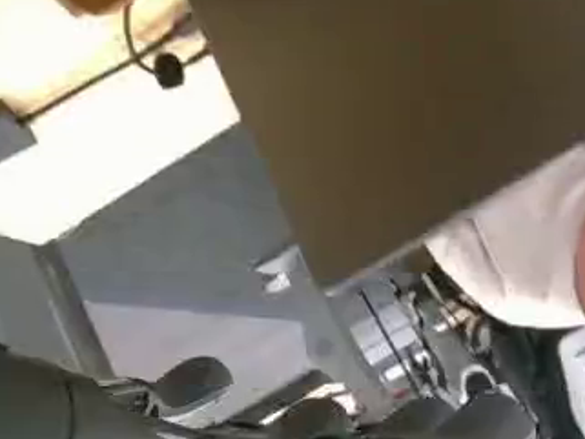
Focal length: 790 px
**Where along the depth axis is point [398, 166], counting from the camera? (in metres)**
That's 0.357 metres.

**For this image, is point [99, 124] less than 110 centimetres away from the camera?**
Yes.

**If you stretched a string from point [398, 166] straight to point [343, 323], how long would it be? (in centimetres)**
I'd say 401.7 centimetres.

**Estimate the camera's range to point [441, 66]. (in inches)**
Maybe 14.6 inches.

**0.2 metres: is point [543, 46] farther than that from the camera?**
Yes.

